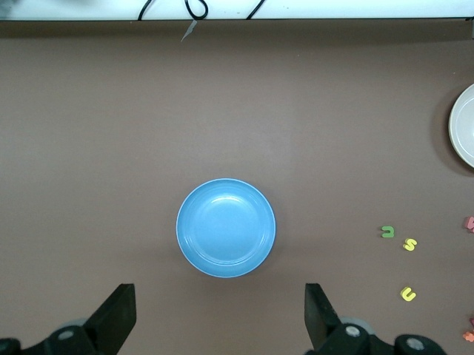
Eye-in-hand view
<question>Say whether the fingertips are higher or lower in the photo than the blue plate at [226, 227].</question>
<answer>lower</answer>
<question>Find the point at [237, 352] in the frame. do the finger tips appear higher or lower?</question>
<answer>higher</answer>
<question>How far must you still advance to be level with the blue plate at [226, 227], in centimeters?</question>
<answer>41.7</answer>
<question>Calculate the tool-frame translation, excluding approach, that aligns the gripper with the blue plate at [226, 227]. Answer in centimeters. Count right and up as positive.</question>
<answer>(-1.7, -7.0)</answer>
